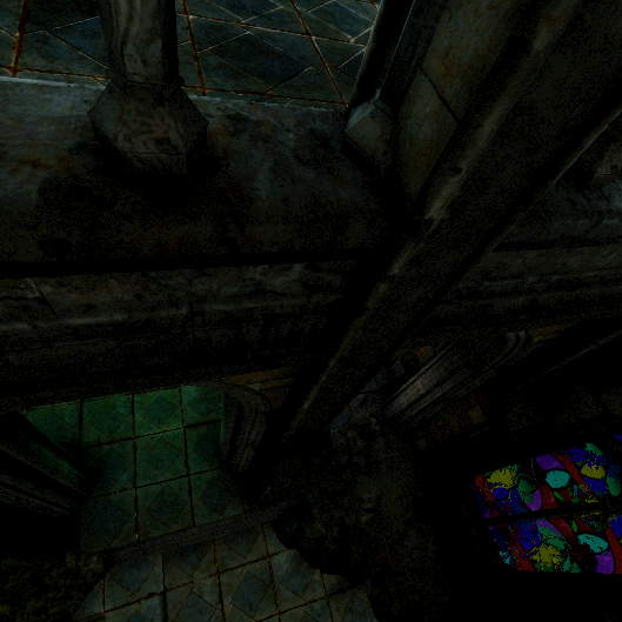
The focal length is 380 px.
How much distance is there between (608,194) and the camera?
2039mm

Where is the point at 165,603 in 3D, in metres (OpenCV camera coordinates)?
(-2.15, 4.32, 5.51)

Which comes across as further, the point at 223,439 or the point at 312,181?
the point at 223,439

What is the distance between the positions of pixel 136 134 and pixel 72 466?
536cm

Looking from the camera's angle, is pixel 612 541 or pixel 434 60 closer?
pixel 434 60

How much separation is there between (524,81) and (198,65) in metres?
3.49

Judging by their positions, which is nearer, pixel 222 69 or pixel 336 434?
pixel 222 69

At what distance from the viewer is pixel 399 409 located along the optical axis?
270 inches

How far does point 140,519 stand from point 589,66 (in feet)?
23.3

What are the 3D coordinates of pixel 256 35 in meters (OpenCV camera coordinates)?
(-0.58, -2.98, 4.16)

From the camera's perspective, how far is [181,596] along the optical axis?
561 centimetres

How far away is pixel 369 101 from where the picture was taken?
62.7 inches

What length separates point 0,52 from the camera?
2985 millimetres

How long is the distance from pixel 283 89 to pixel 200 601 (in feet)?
22.8

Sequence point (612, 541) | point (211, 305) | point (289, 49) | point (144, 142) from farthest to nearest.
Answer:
point (612, 541) > point (289, 49) > point (211, 305) > point (144, 142)

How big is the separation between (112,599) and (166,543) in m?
0.92

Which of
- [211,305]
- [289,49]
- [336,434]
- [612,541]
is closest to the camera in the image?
[211,305]

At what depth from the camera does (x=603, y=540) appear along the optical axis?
313 inches

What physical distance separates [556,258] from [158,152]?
8.18ft

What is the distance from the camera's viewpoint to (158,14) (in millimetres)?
1019

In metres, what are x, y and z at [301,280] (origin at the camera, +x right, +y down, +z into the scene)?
(-0.05, -0.16, 1.94)

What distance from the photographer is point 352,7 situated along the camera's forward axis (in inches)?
209

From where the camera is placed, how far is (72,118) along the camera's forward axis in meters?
1.37
